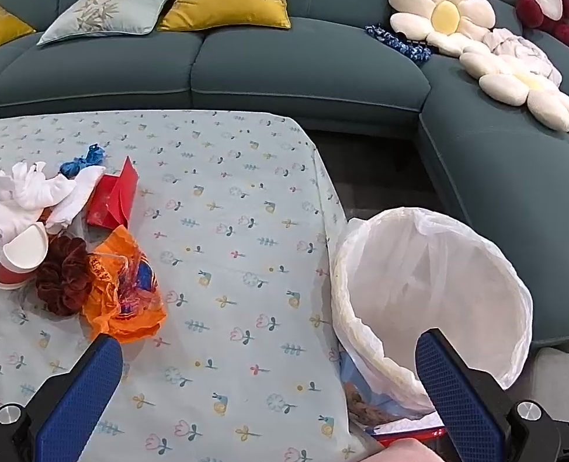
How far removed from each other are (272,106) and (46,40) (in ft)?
2.69

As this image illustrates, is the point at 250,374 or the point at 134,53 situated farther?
the point at 134,53

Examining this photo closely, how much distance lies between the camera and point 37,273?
32.1 centimetres

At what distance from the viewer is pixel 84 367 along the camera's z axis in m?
0.08

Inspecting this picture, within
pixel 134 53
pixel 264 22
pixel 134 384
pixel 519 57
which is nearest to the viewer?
pixel 134 384

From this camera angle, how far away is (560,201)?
2.056 feet

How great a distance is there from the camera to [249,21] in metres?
1.01

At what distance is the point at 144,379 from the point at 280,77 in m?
0.85

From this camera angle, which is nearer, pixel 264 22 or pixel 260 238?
pixel 260 238

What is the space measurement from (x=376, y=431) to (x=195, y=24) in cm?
116.9

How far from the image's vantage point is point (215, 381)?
1.014ft

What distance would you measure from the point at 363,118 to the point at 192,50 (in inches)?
21.50

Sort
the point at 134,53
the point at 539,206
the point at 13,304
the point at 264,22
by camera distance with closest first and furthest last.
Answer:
the point at 13,304, the point at 539,206, the point at 134,53, the point at 264,22

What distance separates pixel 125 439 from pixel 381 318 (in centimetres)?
41.5

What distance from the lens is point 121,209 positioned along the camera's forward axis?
1.295 ft

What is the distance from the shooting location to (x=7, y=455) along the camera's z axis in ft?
0.15

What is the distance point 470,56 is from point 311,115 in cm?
58.0

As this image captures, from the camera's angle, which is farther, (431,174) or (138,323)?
(431,174)

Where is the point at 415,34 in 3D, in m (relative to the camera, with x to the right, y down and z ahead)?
(0.514, -0.760, 1.196)

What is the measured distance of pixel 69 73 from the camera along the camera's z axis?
86.3cm

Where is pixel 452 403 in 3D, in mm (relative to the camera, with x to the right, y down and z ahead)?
(46, 47, 83)

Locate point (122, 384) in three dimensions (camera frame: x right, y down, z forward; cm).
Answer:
(-14.9, 14.2, 29.1)

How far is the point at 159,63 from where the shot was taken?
904 mm
